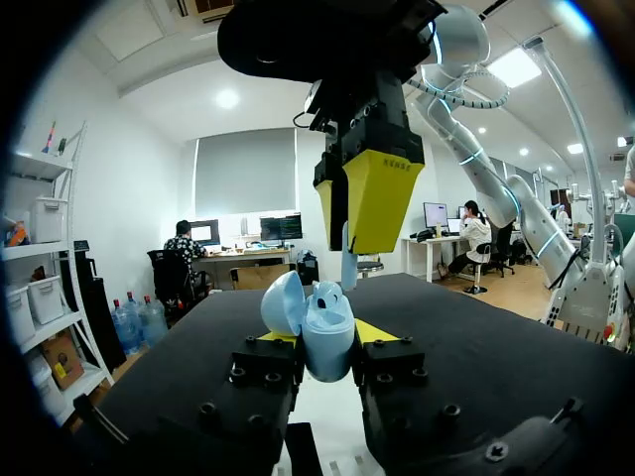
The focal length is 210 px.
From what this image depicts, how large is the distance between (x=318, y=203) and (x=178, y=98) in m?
2.340

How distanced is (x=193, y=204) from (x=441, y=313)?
10.369 ft

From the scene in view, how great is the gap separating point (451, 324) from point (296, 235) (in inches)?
96.21

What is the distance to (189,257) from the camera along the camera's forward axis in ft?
5.833

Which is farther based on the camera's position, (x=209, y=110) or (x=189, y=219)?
(x=189, y=219)

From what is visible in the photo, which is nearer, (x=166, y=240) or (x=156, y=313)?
(x=156, y=313)

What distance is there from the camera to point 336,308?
97 mm

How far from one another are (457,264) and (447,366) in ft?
8.956

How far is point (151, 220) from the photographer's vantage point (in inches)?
72.48

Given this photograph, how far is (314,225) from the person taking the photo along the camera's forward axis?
9.417 feet

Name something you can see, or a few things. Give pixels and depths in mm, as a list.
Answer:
- light-blue earbud case (326, 336): 84 mm

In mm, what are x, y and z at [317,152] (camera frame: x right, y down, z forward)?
(-154, -1313, 2861)

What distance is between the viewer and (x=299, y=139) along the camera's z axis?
2.807 m

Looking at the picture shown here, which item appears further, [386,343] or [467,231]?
[467,231]

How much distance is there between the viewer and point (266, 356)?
6.8 centimetres

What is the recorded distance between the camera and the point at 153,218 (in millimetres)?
1882

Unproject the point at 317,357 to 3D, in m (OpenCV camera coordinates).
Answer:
(-0.005, 0.053, 0.086)

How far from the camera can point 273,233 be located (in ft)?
8.674
